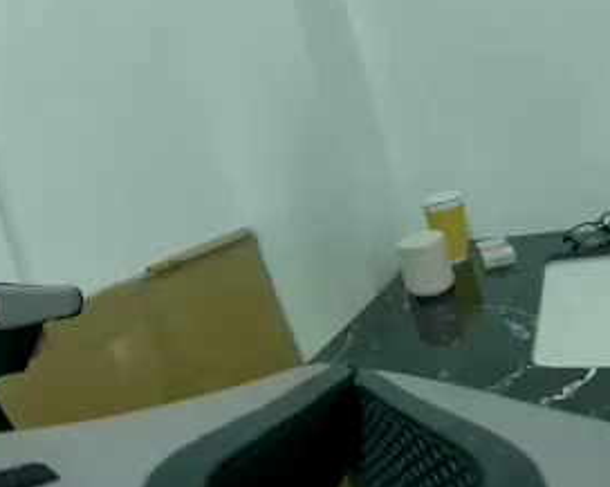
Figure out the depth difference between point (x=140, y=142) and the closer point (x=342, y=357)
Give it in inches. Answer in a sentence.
It's 10.0 in farther away.
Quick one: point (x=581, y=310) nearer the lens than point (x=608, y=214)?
yes
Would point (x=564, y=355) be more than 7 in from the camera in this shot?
yes
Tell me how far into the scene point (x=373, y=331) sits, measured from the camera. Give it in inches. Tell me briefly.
Depth: 19.7 in.
